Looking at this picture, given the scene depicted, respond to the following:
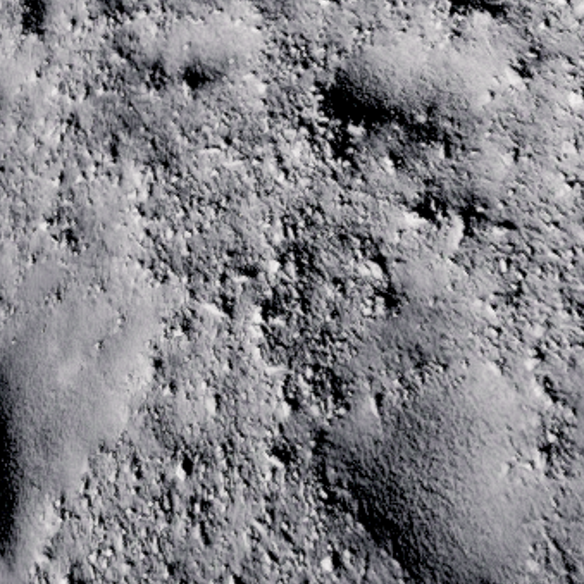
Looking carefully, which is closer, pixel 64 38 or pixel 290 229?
pixel 290 229

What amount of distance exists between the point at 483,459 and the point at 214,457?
1.43 metres

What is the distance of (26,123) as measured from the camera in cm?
487

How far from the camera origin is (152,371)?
353cm

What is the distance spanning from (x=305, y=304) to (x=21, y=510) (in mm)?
2091

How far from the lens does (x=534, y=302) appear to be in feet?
8.13

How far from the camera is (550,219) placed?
2.51 metres

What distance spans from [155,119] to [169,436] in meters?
2.21

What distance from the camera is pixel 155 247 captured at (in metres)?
3.81

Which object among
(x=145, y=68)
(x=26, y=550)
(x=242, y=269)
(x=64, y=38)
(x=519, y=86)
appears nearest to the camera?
(x=519, y=86)

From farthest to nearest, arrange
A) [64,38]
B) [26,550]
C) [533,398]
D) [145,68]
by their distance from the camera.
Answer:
1. [64,38]
2. [145,68]
3. [26,550]
4. [533,398]

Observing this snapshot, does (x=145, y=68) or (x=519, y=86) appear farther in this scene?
(x=145, y=68)

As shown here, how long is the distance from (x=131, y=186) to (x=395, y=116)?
1.98 meters

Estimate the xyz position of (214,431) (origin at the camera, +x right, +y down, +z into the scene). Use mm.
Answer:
(-377, 720, 3200)

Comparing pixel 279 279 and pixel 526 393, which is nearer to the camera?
pixel 526 393

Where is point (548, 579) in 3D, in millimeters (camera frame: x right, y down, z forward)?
(1036, 1135, 2211)

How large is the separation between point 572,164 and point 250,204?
191 centimetres

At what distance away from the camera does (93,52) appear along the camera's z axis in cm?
469

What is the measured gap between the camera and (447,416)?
2.57m

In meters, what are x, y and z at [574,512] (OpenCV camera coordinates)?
(1.16, 0.89, 2.21)

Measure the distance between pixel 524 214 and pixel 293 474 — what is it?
1725 mm

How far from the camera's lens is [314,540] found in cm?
276

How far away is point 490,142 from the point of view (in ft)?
9.02
